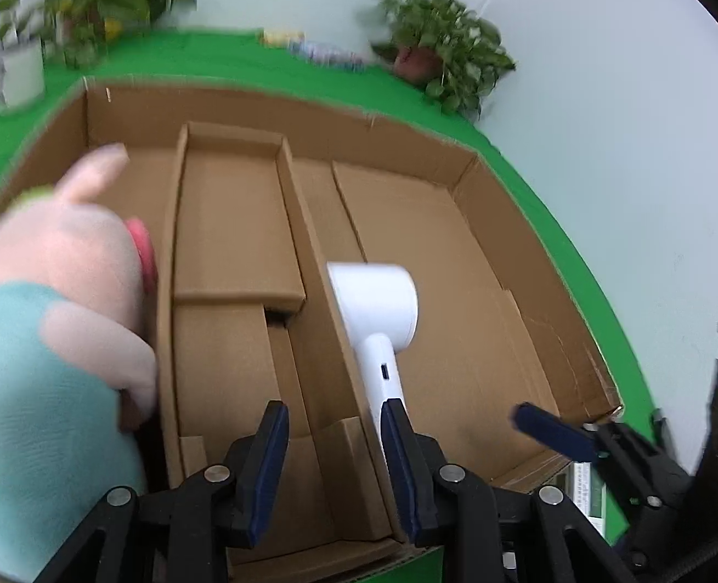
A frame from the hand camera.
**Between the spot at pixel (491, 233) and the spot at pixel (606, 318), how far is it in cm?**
36.6 centimeters.

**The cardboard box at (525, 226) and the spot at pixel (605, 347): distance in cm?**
29.7 centimeters.

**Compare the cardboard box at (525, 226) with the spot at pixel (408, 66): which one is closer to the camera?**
The cardboard box at (525, 226).

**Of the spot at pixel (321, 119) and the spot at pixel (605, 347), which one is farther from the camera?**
The spot at pixel (605, 347).

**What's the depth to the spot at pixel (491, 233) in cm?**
37.5 centimeters.

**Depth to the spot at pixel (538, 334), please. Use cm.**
31.4 centimeters.

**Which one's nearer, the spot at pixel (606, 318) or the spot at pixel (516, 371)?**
The spot at pixel (516, 371).

